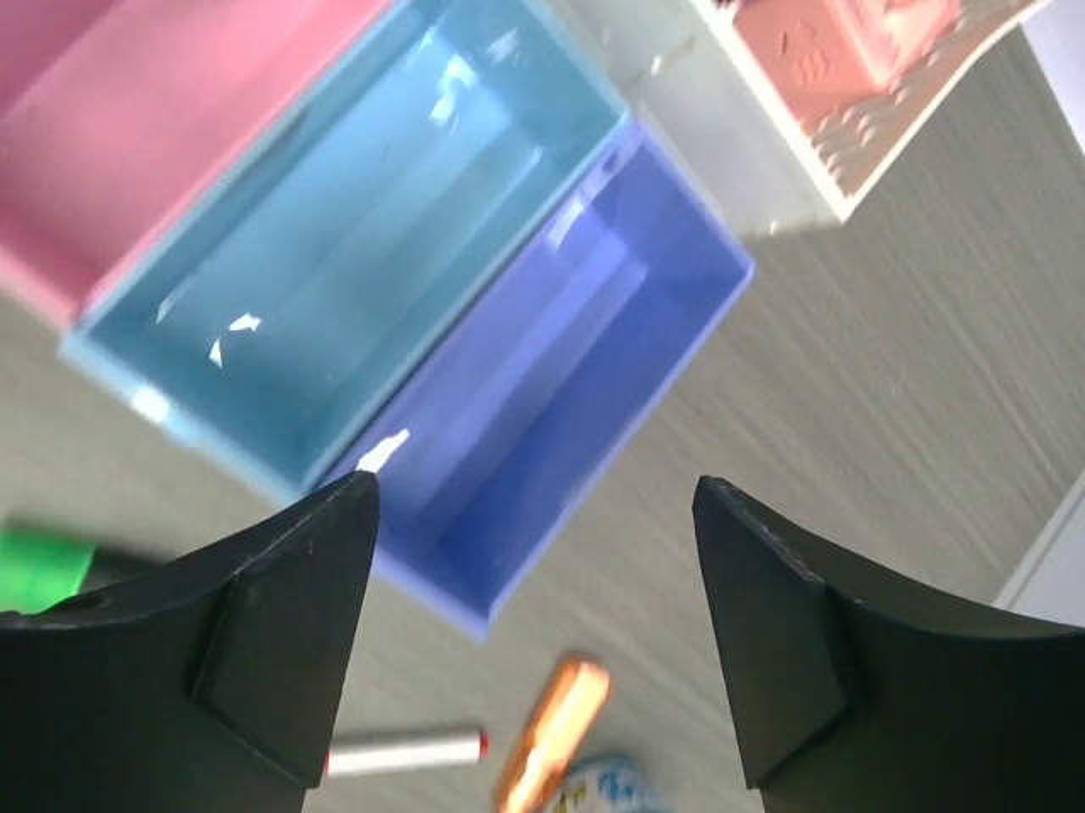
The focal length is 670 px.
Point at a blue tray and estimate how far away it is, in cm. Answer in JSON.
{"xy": [499, 436], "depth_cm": 29.1}
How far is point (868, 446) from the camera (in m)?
0.38
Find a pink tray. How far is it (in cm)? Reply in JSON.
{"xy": [133, 100], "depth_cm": 22.7}
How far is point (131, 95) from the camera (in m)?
0.23
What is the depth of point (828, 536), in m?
0.37
